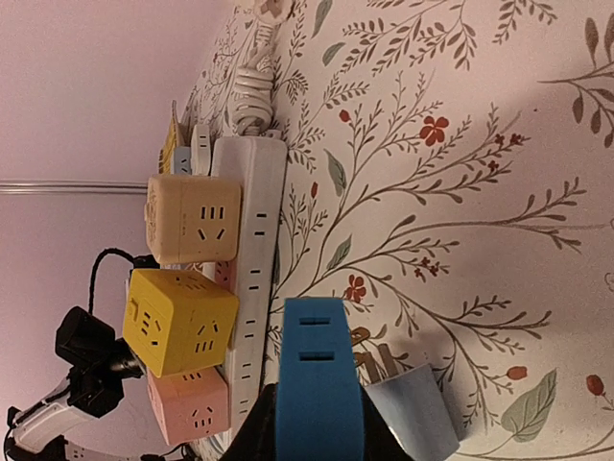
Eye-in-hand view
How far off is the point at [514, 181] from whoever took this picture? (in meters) 0.099 m.
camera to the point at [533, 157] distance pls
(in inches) 3.6 in.
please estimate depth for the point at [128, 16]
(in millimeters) 366 mm.
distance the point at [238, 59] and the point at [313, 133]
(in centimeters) 19.7 cm.
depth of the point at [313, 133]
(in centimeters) 20.5 cm.
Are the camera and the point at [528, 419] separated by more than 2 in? Yes.
